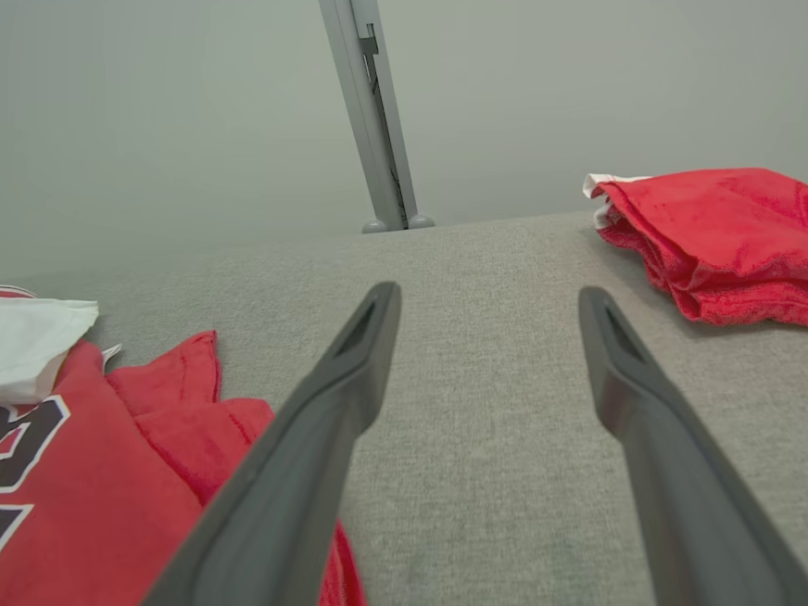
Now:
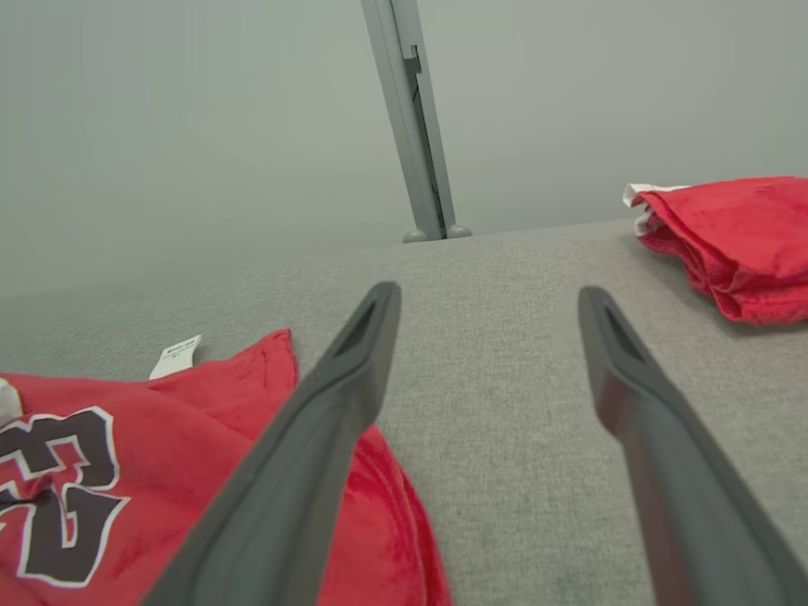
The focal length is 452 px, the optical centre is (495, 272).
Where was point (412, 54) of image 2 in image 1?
[368, 33]
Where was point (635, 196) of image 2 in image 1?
[595, 187]
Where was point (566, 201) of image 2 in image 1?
[531, 191]
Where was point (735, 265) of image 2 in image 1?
[694, 261]
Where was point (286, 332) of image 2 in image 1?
[211, 334]
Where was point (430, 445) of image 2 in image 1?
[359, 463]
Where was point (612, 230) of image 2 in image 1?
[571, 222]
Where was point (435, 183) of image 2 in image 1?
[396, 172]
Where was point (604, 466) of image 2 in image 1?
[549, 485]
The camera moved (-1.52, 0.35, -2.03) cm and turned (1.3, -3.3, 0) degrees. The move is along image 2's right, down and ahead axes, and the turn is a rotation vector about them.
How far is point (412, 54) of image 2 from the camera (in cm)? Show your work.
Match in image 1: (368, 33)
Lens distortion: small
Corrected for the turn = (368, 33) rotated by (-1.3, 3.3, 0) degrees = (397, 49)
Disparity in x = 397 - 412 = -15 px
Pixels from centre = 397 - 495 = -98 px
Depth = (focal length · move right - pixels from centre · move ahead) / disparity = (452 · (-1.52) - (-98) · (-2.03)) / (-15) = (-687.04 - 198.94) / (-15) = -885.98 / (-15) = 59.1 cm
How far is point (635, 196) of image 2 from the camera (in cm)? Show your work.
Match in image 1: (595, 187)
Lens distortion: small
Corrected for the turn = (595, 187) rotated by (-1.3, 3.3, 0) degrees = (622, 196)
Disparity in x = 622 - 635 = -13 px
Pixels from centre = 622 - 495 = 127 px
Depth = (focal length · move right - pixels from centre · move ahead) / disparity = (452 · (-1.52) - 127 · (-2.03)) / (-13) = (-687.04 - (-257.81)) / (-13) = -429.23 / (-13) = 33.0 cm
